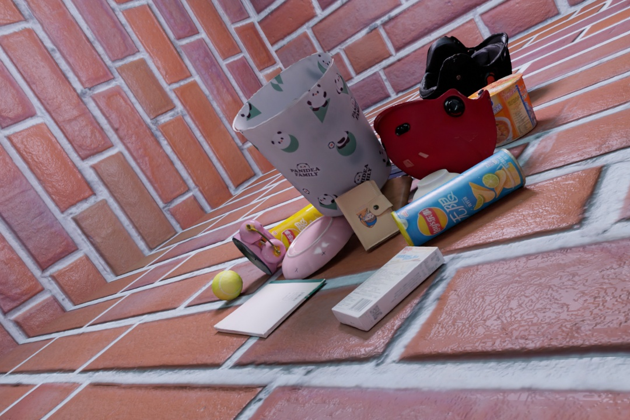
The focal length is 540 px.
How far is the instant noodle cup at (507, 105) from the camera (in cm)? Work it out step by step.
Edge pixels: (499, 79), (518, 138)
True size ≈ 13.5 cm
Size in pixels = √((518 − 499)² + (138 − 79)²) = 62 px
Distance from the camera = focal length × true size ÷ size in pixels = 540 × 13.5 ÷ 62 = 117.6 cm
